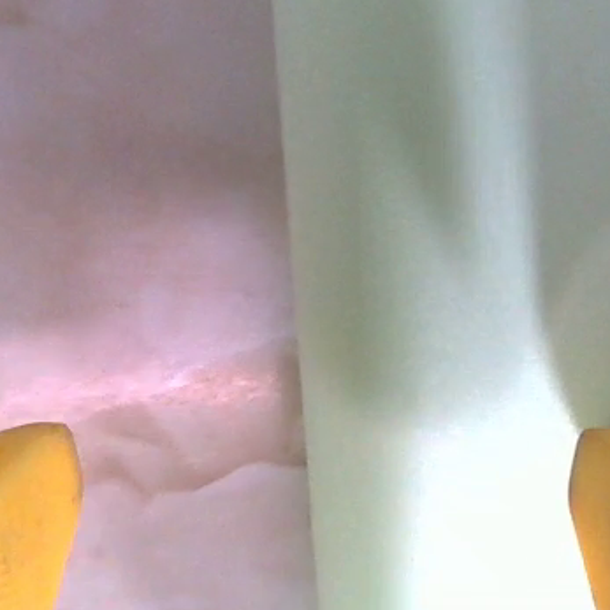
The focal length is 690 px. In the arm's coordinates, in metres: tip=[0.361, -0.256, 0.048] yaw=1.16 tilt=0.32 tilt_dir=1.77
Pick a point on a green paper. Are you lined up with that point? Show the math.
Green paper: pixel (508, 20)
Spot straight below the gripper: (278, 356)
Gap right in the image ~ 0.038 m
Gap up in the image ~ 0.058 m
Image right, in the arm's axes = (cos(yaw), sin(yaw)) = (cos(1.16), sin(1.16)) = (0.399, 0.917)
Image up, in the arm's axes = (-sin(yaw), cos(yaw)) = (-0.917, 0.399)
Move = gap right * image right + gap up * image up = 0.038 * (0.399, 0.917) + 0.058 * (-0.917, 0.399) = (-0.038, 0.058) m
Goal = tip + move = (0.361, -0.256) + (-0.038, 0.058) = (0.323, -0.198) m
Distance to move = sqrt((-0.038)**2 + 0.058**2) = 0.069 m
Lined up (within 0.02 m)? 0.069 >= 0.02, so no
